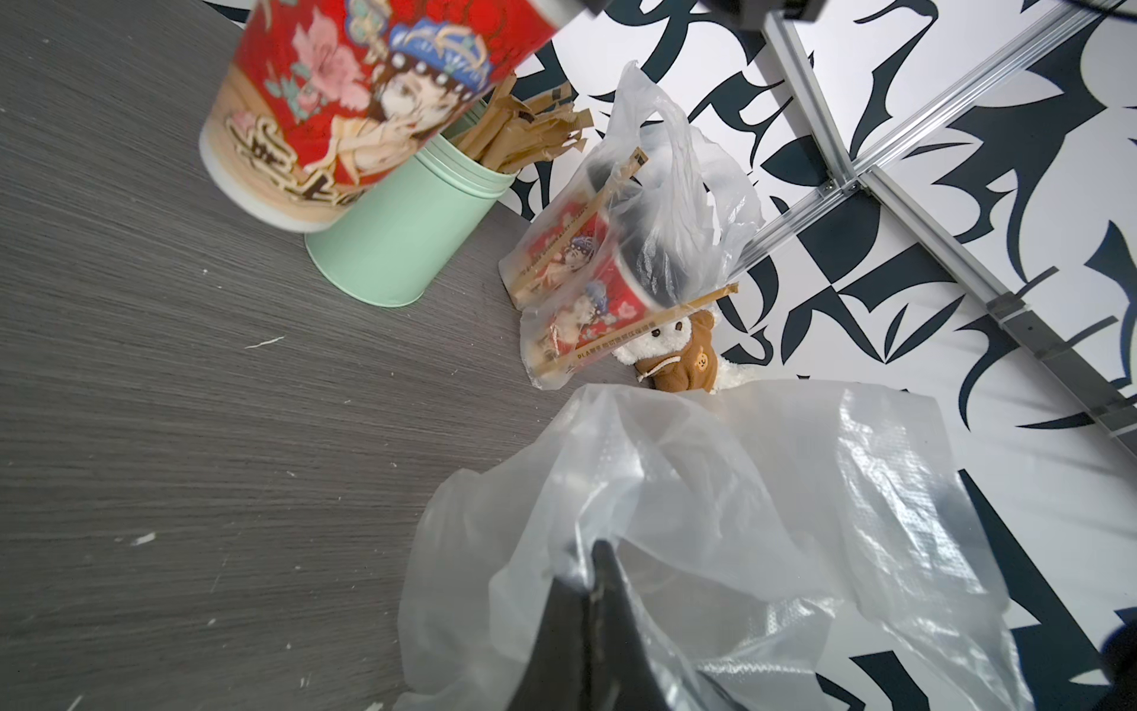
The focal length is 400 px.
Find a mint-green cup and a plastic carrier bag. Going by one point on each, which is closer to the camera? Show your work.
Mint-green cup: pixel (400, 233), depth ≈ 29.1 cm
Plastic carrier bag: pixel (633, 245), depth ≈ 35.3 cm
Depths: 29.1 < 35.3
Closer: mint-green cup
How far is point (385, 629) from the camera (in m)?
0.228
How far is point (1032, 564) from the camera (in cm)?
48.9
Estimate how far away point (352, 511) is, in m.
0.246
